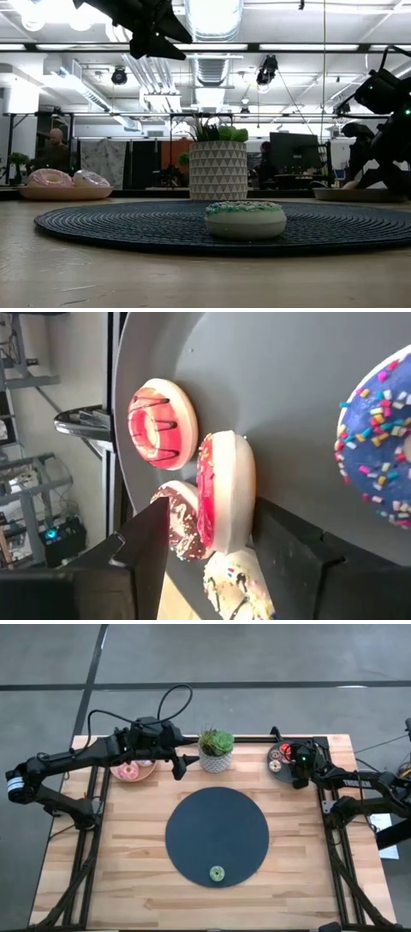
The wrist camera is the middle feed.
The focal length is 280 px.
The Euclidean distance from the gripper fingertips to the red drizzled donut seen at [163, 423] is 5.4cm.
